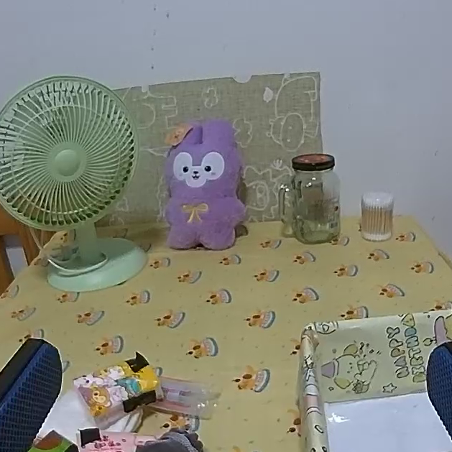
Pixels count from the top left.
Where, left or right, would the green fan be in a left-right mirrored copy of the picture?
Right
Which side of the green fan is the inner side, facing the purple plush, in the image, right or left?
Right
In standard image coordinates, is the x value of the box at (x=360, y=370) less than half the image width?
No
